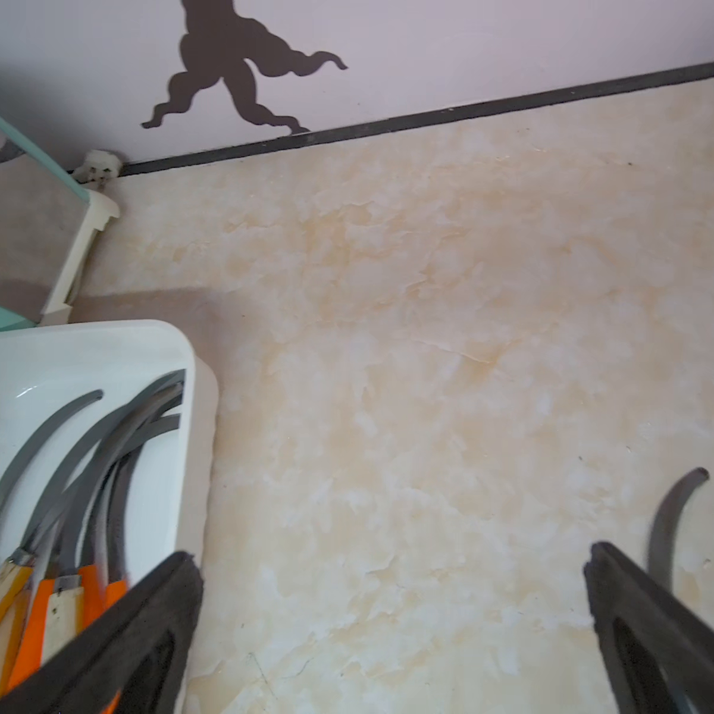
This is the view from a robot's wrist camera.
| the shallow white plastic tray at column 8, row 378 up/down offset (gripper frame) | Down: 10.2 cm. |
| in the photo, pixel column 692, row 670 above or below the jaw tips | Below. |
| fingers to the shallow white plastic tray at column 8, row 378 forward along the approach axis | 25.0 cm. |
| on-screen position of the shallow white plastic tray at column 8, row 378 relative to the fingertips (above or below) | Above. |
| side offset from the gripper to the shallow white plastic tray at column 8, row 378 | Left: 35.7 cm. |
